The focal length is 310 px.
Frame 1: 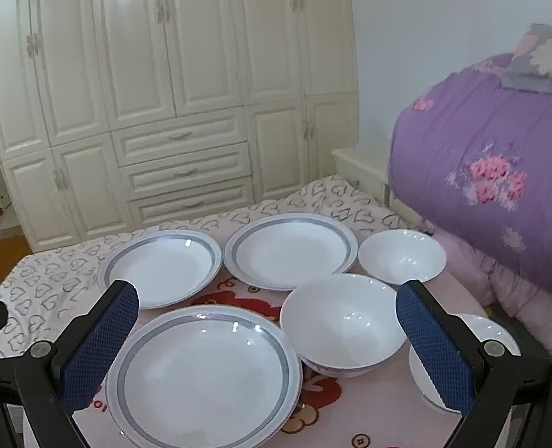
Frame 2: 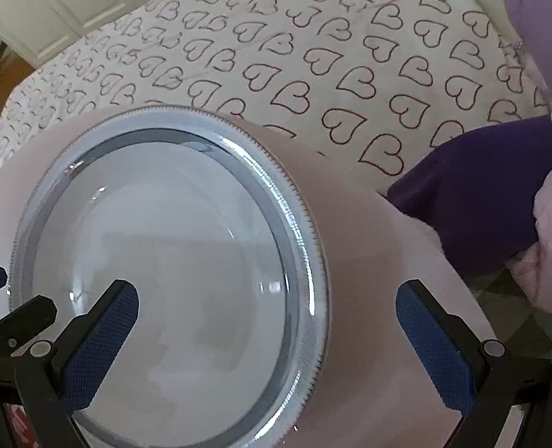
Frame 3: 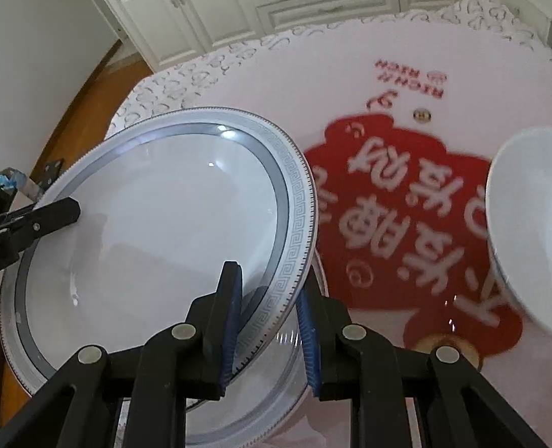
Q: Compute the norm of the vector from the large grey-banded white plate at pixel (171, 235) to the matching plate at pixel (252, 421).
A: ~4.2 in
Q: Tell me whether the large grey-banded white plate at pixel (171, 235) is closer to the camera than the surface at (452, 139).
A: yes
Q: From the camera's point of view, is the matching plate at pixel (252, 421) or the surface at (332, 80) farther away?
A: The surface at (332, 80) sits farther back.
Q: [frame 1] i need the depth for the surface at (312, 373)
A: That's 12.2 in.
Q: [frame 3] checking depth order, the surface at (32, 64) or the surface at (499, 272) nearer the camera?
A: The surface at (499, 272) is nearer the lens.
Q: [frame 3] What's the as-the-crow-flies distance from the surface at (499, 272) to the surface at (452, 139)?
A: About 6.0 in.
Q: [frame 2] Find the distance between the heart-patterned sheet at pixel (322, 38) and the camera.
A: Depth: 26.0 in.
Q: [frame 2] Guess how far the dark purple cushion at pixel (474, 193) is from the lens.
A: Roughly 10.7 in from the viewpoint.
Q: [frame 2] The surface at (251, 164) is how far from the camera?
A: Estimated at 5.4 in.
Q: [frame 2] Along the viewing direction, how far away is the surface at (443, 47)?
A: 22.2 in.
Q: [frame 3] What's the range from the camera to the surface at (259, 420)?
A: The surface at (259, 420) sits about 5.1 in away.
